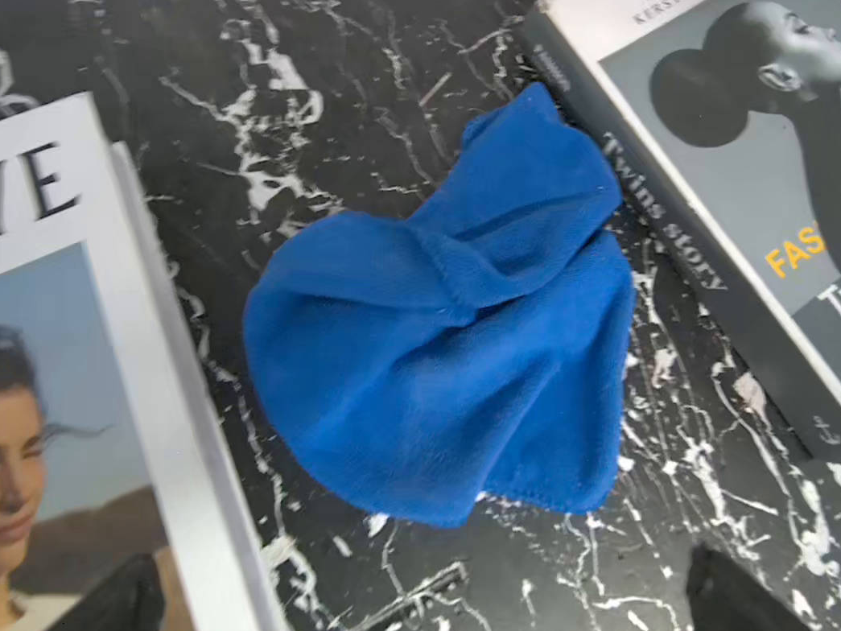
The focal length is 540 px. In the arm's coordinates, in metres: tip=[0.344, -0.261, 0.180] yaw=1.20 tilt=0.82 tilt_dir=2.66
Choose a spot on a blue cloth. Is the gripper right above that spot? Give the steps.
Blue cloth: pixel (444, 341)
Spot straight below the gripper: (395, 522)
Offset right in the image ~ 0.019 m
Offset up in the image ~ 0.072 m
Image right, in the arm's axes = (cos(yaw), sin(yaw)) = (cos(1.20), sin(1.20)) = (0.362, 0.932)
Image up, in the arm's axes = (-sin(yaw), cos(yaw)) = (-0.932, 0.362)
Move = offset right * image right + offset up * image up = 0.019 * (0.362, 0.932) + 0.072 * (-0.932, 0.362) = (-0.060, 0.044) m
Goal = tip + move = (0.344, -0.261) + (-0.060, 0.044) = (0.284, -0.217) m
Distance to move = sqrt((-0.060)**2 + 0.044**2) = 0.074 m
Lined up (within 0.02 m)? 0.074 >= 0.02, so no
